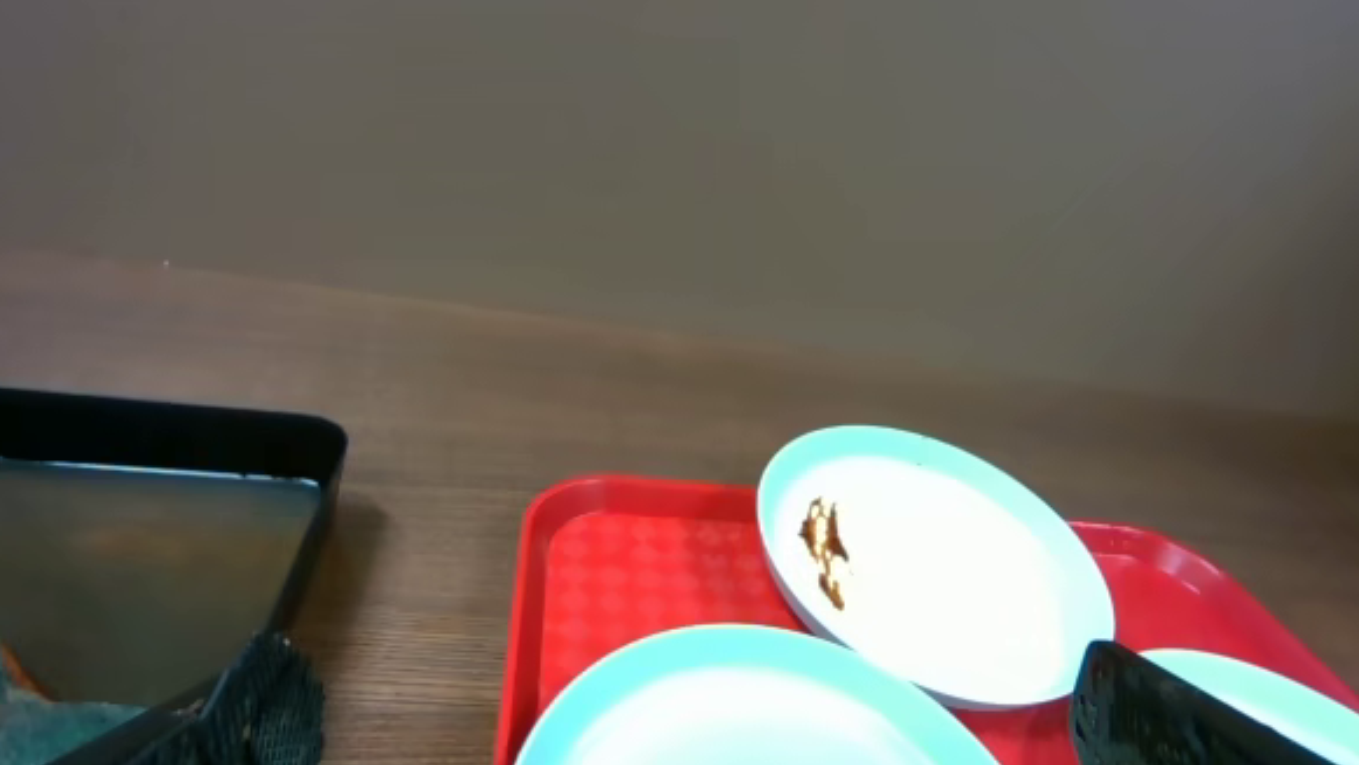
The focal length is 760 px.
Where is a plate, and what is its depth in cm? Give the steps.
Position in the image: (733, 728)
Edge pixels: (534, 729), (964, 729)
Size in pixels = 964 - 534 = 430 px
Physical size ≈ 16.1 cm
Distance = focal length · physical size / size in pixels = 760 · 16.1 / 430 = 28.5 cm
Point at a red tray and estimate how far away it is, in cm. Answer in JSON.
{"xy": [639, 546], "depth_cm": 37.9}
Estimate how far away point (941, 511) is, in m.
0.437
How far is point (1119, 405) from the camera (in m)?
0.689
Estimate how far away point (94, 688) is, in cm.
25.4
